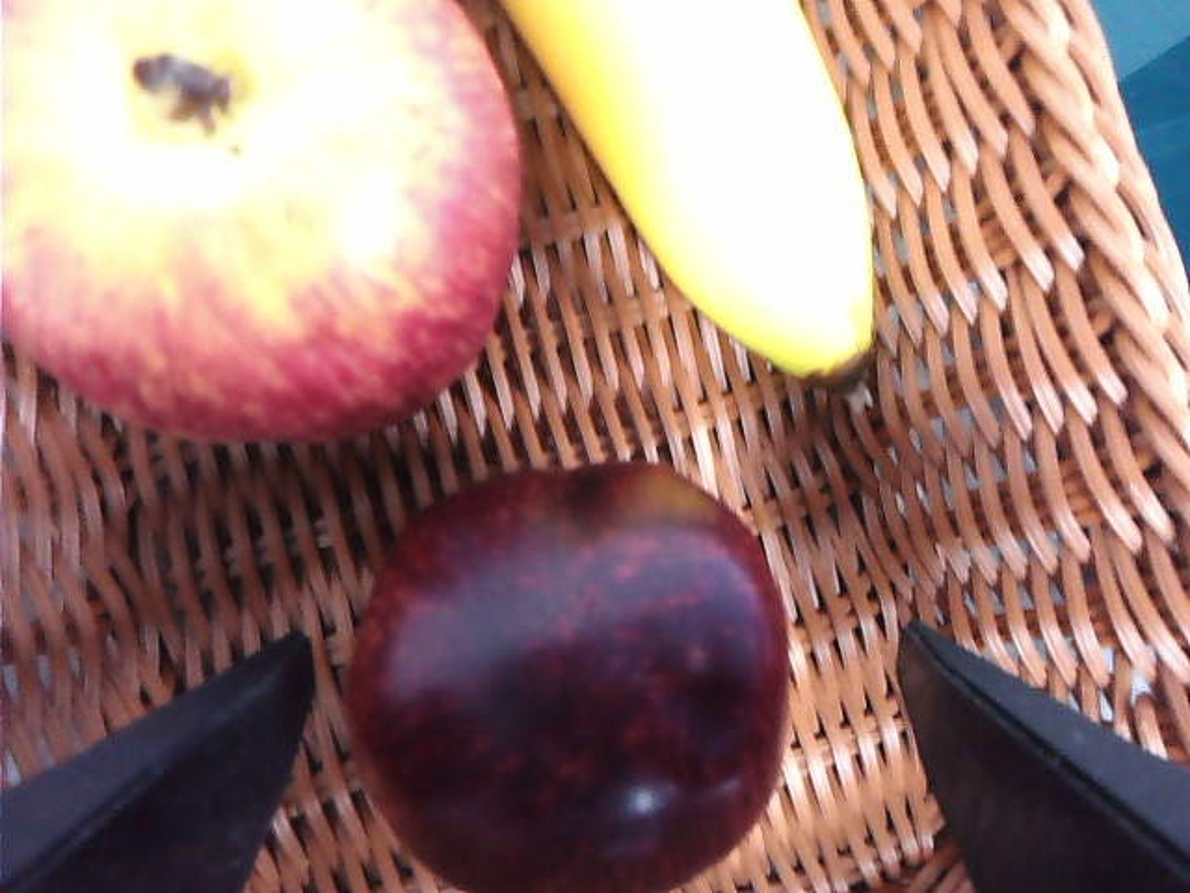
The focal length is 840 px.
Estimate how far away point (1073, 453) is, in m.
0.129
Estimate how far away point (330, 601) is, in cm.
15.4
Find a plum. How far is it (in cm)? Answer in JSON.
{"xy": [571, 674], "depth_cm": 9.9}
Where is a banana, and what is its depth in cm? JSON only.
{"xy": [716, 168], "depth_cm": 13.1}
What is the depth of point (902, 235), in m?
0.145
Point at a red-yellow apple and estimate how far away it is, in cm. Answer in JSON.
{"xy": [242, 205], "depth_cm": 9.1}
